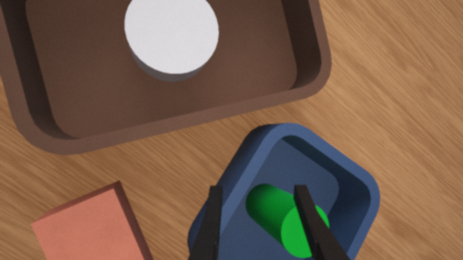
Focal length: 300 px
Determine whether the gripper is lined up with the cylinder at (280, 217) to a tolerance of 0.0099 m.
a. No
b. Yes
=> a
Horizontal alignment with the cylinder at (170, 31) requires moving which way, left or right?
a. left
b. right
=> a
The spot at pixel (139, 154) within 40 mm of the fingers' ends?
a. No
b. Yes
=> a
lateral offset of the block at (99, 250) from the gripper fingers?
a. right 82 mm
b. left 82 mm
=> b
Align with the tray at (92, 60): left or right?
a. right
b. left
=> b
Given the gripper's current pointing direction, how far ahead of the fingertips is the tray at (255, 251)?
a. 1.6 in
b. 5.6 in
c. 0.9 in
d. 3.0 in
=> a
